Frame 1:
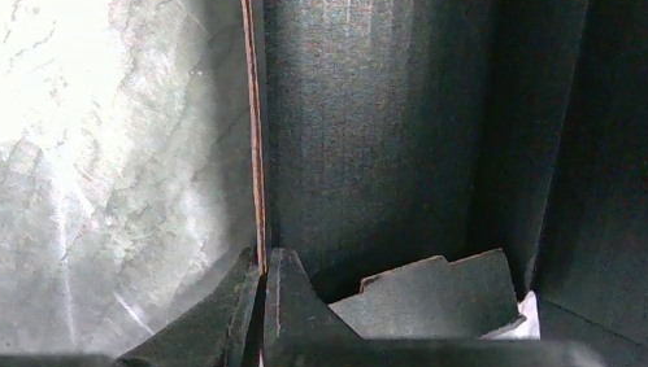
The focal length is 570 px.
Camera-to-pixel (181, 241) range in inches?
5.5 inches.

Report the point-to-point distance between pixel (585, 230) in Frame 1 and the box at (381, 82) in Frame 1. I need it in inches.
2.8 inches.

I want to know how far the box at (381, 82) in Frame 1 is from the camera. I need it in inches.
5.8 inches.

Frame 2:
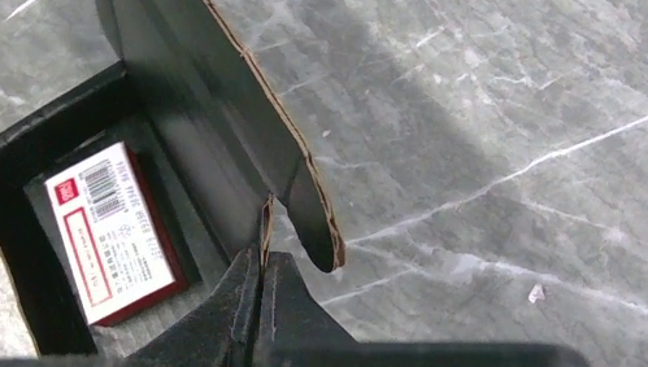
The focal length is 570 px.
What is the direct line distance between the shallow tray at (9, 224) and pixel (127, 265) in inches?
2.5 inches.

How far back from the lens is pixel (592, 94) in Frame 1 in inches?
6.0 inches.

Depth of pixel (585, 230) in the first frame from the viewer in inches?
6.4 inches.

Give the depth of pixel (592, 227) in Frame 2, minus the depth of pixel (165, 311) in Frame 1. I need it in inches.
4.2 inches.

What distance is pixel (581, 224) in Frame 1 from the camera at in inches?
6.4 inches.

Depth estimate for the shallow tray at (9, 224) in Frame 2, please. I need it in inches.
9.4 inches.

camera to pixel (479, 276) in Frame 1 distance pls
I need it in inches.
6.8 inches.

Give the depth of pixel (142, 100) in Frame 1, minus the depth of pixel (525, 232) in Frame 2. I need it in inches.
-5.0 inches.

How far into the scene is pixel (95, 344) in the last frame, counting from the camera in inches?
9.5 inches.

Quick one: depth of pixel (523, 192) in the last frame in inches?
10.0 inches.

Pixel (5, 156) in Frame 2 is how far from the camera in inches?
9.3 inches.

